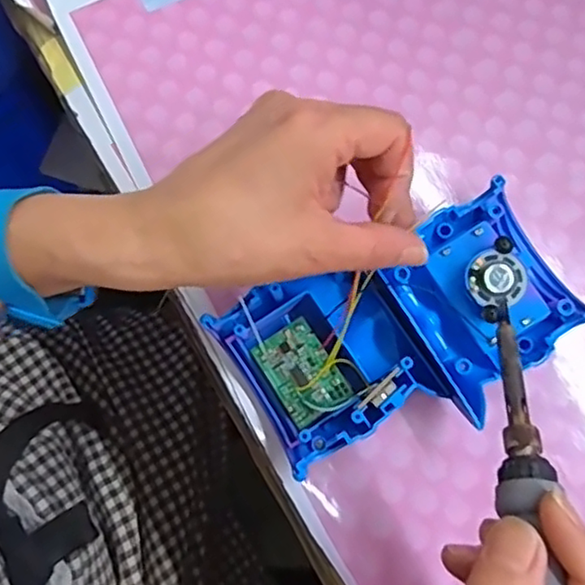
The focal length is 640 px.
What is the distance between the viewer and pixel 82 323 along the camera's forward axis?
1.790 feet

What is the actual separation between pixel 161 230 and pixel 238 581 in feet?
1.323

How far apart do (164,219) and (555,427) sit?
215 mm

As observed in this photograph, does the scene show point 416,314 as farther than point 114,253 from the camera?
Yes

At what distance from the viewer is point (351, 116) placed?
0.240m

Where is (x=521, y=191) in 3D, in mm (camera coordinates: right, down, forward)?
(125, -56, 350)

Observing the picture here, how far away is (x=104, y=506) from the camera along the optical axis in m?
0.463

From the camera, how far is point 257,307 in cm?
30.6

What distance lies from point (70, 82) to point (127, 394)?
25.5cm

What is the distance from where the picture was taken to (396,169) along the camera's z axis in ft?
0.855

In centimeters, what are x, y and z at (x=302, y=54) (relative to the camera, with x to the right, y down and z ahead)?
(0.6, -13.6, 35.6)

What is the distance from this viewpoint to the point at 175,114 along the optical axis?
34.4 cm

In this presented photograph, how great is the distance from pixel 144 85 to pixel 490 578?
283 mm

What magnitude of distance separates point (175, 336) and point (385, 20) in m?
0.314

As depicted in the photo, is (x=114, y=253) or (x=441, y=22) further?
(x=441, y=22)

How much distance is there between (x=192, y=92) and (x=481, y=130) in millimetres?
163

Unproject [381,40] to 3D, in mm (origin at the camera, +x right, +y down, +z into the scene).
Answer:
(52, -147, 361)

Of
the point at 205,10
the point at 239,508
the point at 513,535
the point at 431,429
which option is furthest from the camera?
the point at 239,508

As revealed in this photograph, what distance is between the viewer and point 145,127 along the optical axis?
341 millimetres

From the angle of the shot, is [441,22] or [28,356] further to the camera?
[28,356]

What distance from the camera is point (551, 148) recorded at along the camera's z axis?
13.94 inches

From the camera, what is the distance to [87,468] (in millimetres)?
471

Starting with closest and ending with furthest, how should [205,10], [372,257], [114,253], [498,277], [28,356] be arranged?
[114,253], [372,257], [498,277], [205,10], [28,356]
